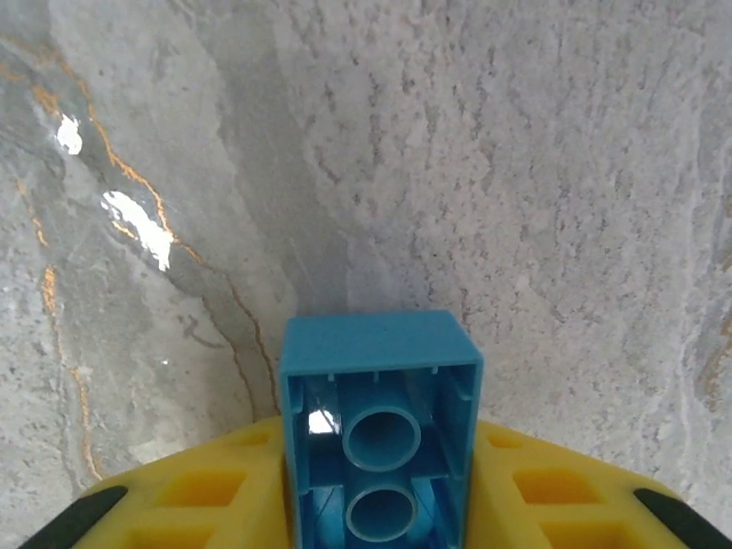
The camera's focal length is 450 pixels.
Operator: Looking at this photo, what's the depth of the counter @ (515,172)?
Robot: Approx. 8.6 cm
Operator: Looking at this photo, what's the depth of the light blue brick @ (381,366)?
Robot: Approx. 6.9 cm
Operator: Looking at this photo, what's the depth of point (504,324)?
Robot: Approx. 9.7 cm
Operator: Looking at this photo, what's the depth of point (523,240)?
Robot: Approx. 9.1 cm
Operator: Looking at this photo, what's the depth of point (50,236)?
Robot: Approx. 7.7 cm
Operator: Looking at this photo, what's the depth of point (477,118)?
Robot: Approx. 8.2 cm
